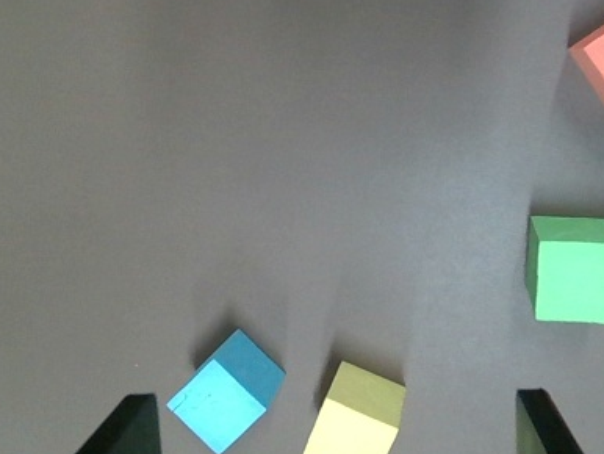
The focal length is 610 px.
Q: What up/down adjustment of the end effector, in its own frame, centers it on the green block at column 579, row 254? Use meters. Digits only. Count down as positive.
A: 0.023
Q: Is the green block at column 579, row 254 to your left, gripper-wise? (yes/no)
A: no
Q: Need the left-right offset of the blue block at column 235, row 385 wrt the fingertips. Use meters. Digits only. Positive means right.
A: -0.098
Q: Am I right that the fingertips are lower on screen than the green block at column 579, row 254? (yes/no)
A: yes
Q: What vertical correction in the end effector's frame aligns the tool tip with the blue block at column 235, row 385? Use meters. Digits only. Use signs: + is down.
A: 0.138
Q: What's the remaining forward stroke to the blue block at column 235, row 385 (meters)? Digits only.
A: 0.295
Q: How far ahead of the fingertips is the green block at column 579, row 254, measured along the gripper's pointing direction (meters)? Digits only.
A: 0.251
